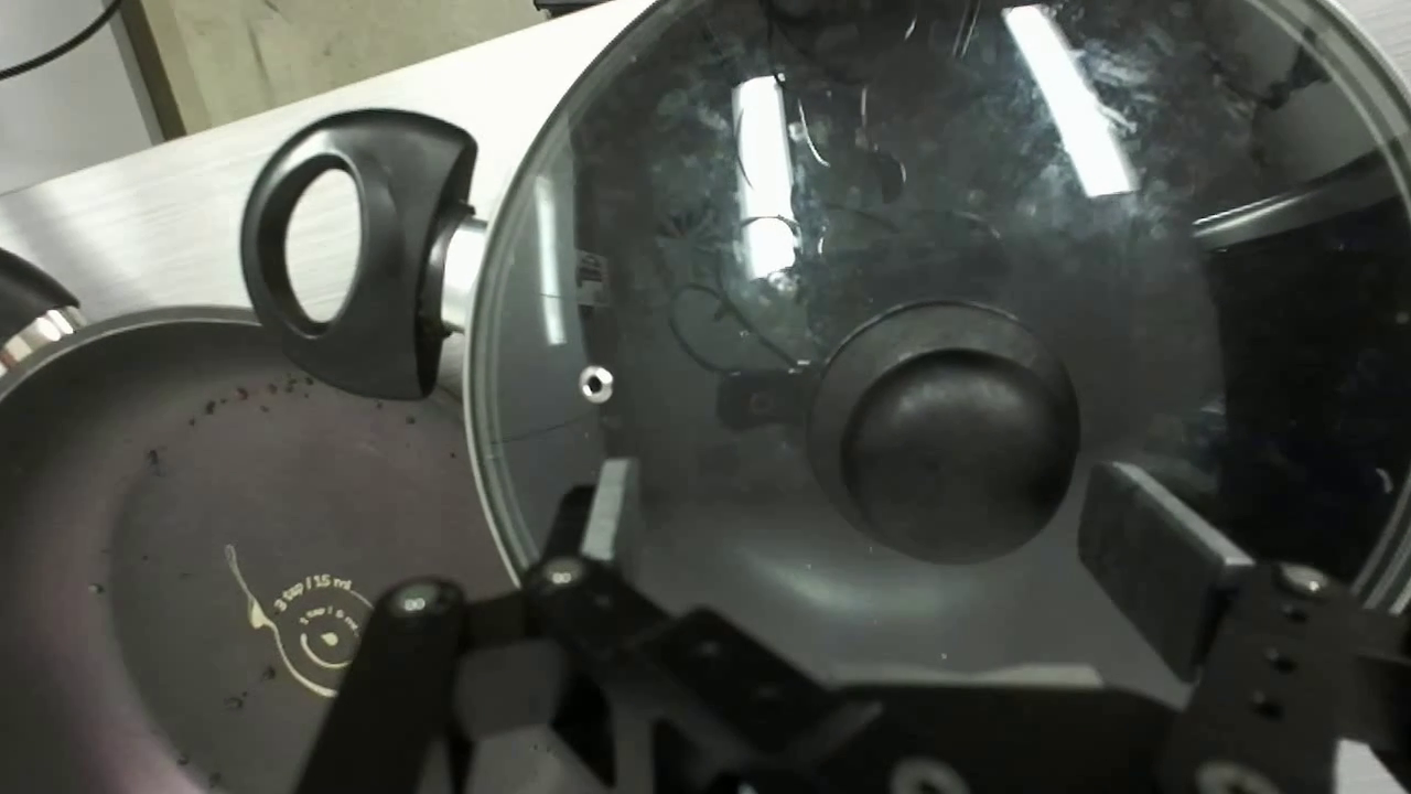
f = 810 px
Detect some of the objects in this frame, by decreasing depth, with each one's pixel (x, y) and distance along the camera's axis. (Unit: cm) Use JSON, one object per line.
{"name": "dark frying pan", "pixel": [198, 532], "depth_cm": 38.3}
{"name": "black cooking pot", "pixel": [864, 303], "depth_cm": 19.3}

